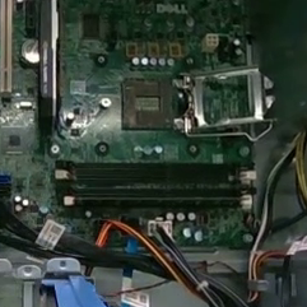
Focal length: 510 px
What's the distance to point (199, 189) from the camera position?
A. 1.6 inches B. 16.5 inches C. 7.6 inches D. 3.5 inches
B.
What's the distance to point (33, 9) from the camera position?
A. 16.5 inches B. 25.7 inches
A.
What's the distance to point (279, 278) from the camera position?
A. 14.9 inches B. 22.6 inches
A.
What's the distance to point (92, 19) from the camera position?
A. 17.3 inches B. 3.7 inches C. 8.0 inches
A.
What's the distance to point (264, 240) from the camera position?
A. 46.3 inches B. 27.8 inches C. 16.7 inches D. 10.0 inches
C.
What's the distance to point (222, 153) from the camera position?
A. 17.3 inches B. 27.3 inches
A.
